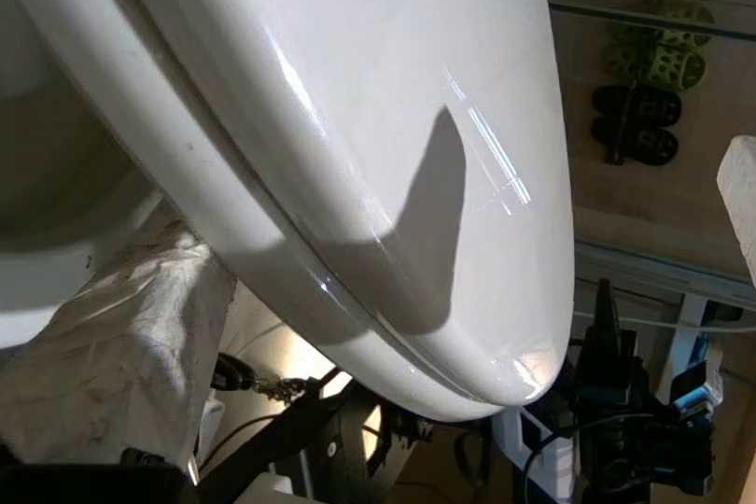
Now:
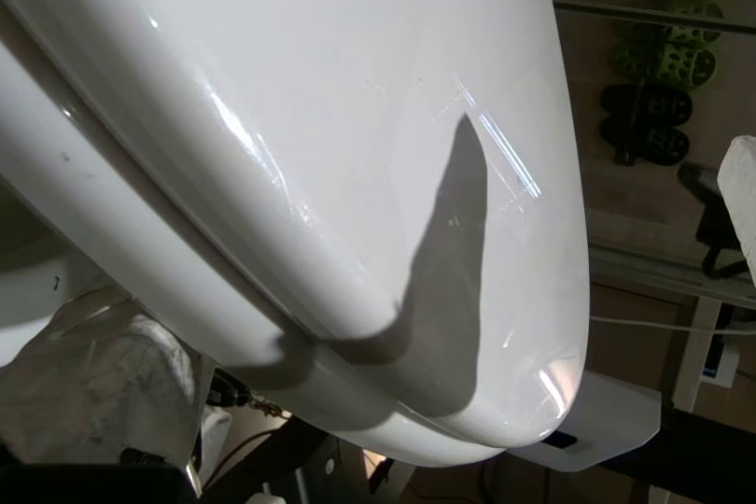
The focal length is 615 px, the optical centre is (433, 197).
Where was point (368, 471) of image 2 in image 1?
[366, 454]
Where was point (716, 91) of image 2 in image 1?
[705, 94]
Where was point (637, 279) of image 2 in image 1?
[625, 276]
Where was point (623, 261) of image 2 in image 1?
[610, 258]
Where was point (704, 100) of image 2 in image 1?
[693, 102]
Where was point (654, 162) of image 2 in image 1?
[643, 162]
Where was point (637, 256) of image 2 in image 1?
[625, 253]
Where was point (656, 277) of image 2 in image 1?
[644, 275]
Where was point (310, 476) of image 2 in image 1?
[313, 457]
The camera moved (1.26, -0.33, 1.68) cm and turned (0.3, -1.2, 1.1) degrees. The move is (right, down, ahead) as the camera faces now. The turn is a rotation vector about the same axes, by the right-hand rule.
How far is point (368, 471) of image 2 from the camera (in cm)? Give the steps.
Match in image 1: (366, 454)
Lens distortion: small
With the camera's turn undone = (366, 454) rotated by (-0.3, 1.2, -1.1) degrees = (384, 458)
Parallax in x = 384 - 368 = 16 px
Pixels from centre = 384 - 433 = -49 px
Depth = (focal length * move right - pixels from centre * move ahead) / parallax = (615 * 1.26 - (-49) * 1.68) / 16 = (774.9 - (-82.32)) / 16 = 857.22 / 16 = 53.6 cm
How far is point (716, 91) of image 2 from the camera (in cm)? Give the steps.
Match in image 1: (705, 94)
Lens distortion: small
With the camera's turn undone = (705, 94) rotated by (-0.3, 1.2, -1.1) degrees = (718, 91)
Parallax in x = 718 - 716 = 2 px, too small to triangulate
Depth by eye ~ 141.2 cm
